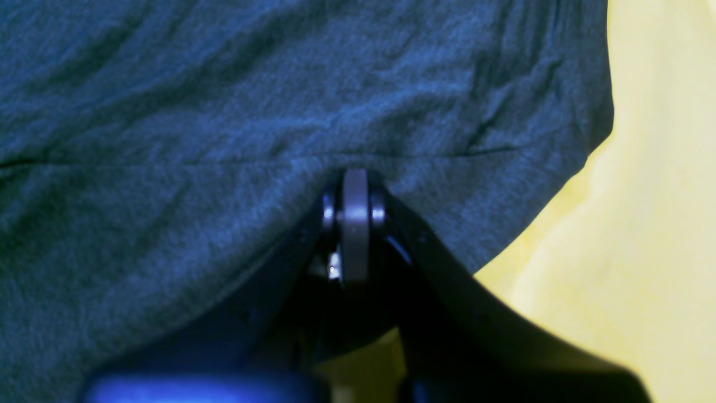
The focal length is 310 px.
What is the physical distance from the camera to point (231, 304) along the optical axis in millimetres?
60

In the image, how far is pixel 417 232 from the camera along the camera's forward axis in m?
0.08

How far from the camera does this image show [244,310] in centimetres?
5.8

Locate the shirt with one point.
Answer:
[225,112]
